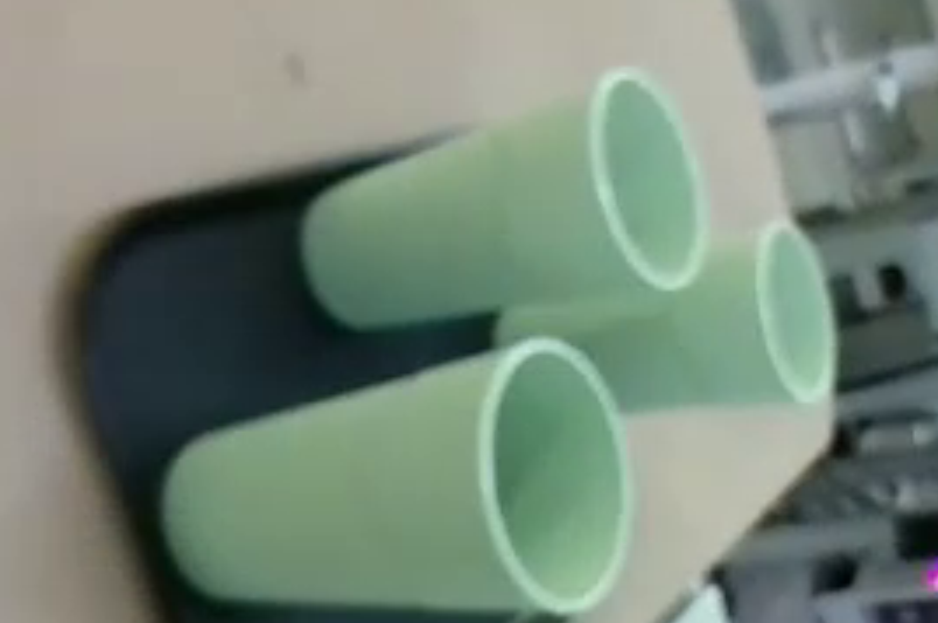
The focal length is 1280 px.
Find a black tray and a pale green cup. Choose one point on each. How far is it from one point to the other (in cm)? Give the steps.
Black tray: at (204, 334), depth ≈ 50.7 cm
Pale green cup: at (568, 201), depth ≈ 46.4 cm
Gap across the image ≈ 14.7 cm
Depth gap = 50.7 − 46.4 = 4.3 cm
Straight-line distance = √(gap across the image² + depth gap²) = √(14.7² + 4.3²) = 15.3 cm
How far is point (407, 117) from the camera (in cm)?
63.8
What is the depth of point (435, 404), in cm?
40.0
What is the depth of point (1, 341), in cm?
43.5
